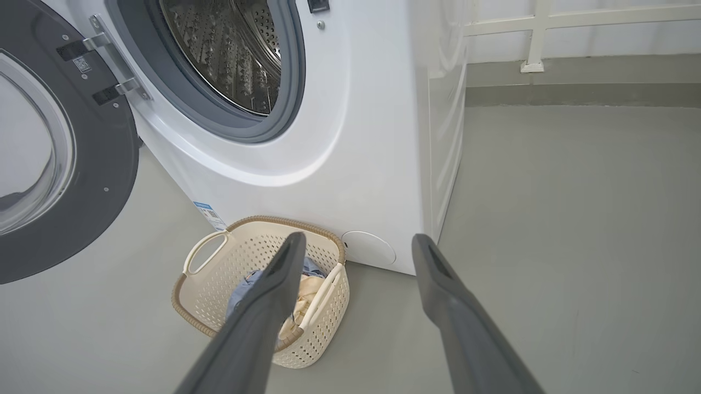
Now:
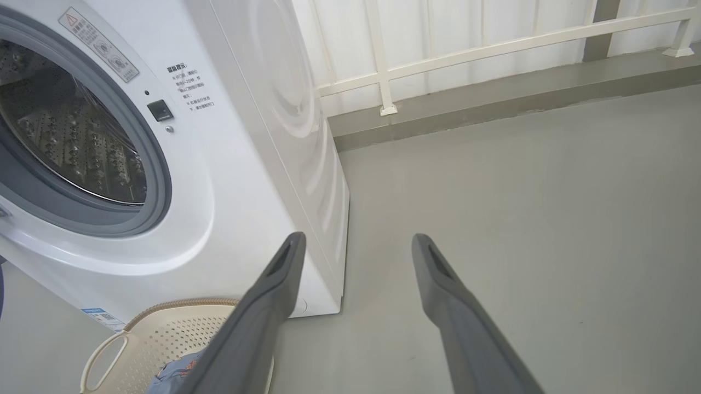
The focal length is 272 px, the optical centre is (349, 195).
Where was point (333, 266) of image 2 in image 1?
[435, 229]
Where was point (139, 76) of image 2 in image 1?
out of view
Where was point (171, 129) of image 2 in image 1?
[322, 25]
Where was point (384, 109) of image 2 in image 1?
[528, 65]
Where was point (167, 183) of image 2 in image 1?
[297, 94]
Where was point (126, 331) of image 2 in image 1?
[227, 231]
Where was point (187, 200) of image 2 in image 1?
[312, 117]
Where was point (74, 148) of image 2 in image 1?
[210, 49]
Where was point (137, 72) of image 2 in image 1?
out of view
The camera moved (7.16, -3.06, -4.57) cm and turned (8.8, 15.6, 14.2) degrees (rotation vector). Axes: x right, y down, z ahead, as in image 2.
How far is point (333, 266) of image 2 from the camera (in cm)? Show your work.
Match in image 1: (435, 229)
Lens distortion: small
With the camera's turn undone = (435, 229) rotated by (-8.8, -15.6, -14.2) degrees = (371, 257)
Parallax in x = 371 − 333 = 38 px
Pixels from centre = 371 − 349 = 22 px
Depth = (focal length × move right − pixels from centre × move ahead) ÷ parallax = (272 × 7.16 − 22 × (-4.57)) ÷ 38 = (1947.52 − (-100.54)) ÷ 38 = 2048.06 ÷ 38 = 53.9 cm
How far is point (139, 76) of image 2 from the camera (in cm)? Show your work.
Match in image 1: out of view, so can't triangulate
Estimated depth ≈ 28.6 cm
